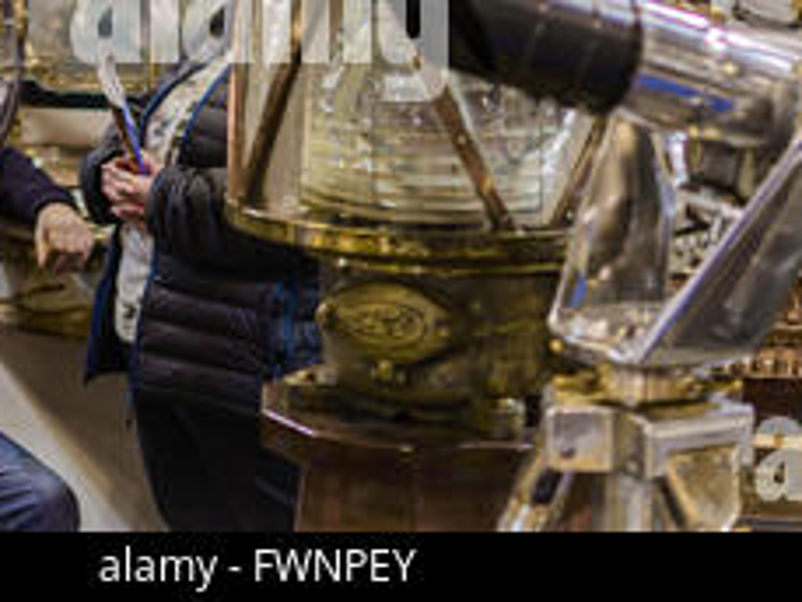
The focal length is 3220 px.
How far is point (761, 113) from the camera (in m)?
2.606
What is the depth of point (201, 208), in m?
4.281
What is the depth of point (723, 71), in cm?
259.5
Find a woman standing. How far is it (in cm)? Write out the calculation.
Position in the image: (197, 313)
Edges: (166, 85), (229, 530)
Size in pixels = sqrt((229 - 166)**2 + (530 - 85)**2) = 449 px
True size ~ 60.9 cm
Depth = focal length * true size / size in pixels = 3220 * 60.9 / 449 = 436.7 cm
